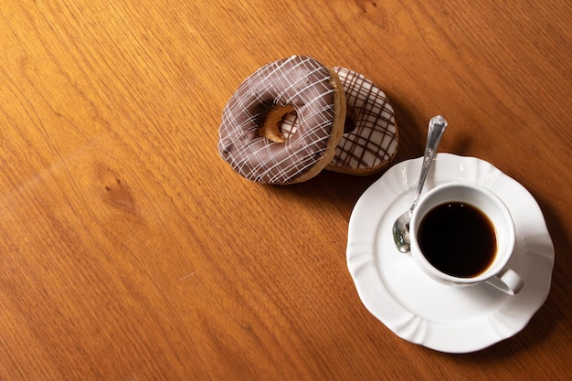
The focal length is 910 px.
Determine the distance from the spot at [186, 241] to the spot at [308, 16]. Use metres. Number only.
0.182
Give me the range from the camera to the white saucer. Use metres. Number only.
0.604
What distance separates the chocolate glazed donut near [268, 114] from the white saucer near [433, 298]? Use metres. Number only.
0.168
The spoon handle near [429, 151] is less than 0.3 meters from camera, true?
no
How far would I have to move to get from the spoon handle near [429, 151] to the white coffee cup near [464, 237] in a straight line? Use metres. Number only.
0.062
At what distance from the camera does the white coffee cup appear? Use metres. Number only.
0.594
Can you estimate how far the spot at [309, 233] is from the spot at [491, 156]? Use metres. Number only.
0.135
